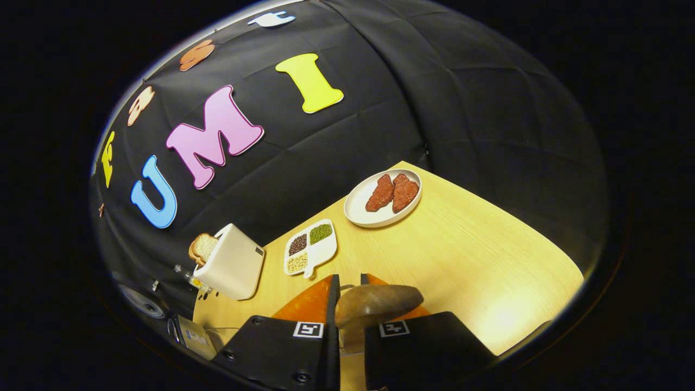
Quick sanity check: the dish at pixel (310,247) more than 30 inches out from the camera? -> no
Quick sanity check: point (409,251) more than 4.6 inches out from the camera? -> yes
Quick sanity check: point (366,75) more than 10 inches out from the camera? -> yes
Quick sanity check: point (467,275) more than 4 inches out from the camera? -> yes
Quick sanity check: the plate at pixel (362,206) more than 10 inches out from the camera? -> yes
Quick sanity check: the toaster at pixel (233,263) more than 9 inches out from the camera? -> yes
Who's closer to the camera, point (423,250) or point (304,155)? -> point (423,250)
